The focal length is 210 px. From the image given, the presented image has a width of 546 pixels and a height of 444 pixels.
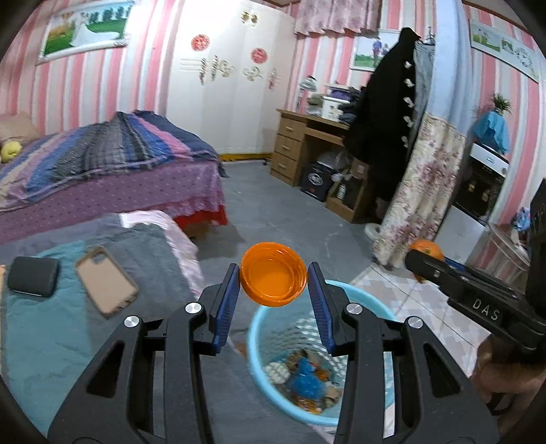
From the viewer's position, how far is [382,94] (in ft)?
3.433

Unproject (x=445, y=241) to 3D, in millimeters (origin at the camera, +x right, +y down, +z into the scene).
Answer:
(1331, 184, 1220)

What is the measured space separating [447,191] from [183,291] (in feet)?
4.735

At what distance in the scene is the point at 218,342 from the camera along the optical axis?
0.068 m

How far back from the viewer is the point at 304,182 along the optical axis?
201.1cm

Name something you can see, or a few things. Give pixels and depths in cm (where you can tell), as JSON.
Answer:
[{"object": "hanging floral curtain", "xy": [423, 191], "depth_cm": 90.4}, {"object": "phone", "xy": [106, 280], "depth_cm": 24.7}, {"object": "bed", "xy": [102, 170], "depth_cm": 62.8}, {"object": "orange plastic lid", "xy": [273, 277], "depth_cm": 13.0}, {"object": "wooden desk", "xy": [306, 136], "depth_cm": 187.5}, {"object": "black case", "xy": [33, 276]}]

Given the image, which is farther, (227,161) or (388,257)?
(227,161)

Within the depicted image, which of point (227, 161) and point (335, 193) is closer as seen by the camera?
point (335, 193)

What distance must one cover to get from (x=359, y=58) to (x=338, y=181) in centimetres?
145.3

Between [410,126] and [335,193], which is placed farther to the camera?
[335,193]

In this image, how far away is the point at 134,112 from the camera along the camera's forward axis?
6.339 ft

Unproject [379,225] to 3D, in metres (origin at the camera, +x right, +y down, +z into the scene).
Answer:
(0.895, 0.068, 1.618)

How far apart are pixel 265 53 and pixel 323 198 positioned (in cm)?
191.8

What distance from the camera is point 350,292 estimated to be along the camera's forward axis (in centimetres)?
34.3

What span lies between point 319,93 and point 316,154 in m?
0.755

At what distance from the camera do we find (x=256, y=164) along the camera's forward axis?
258.7cm

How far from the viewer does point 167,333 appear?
6.1 centimetres

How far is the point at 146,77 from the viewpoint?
1.806 metres
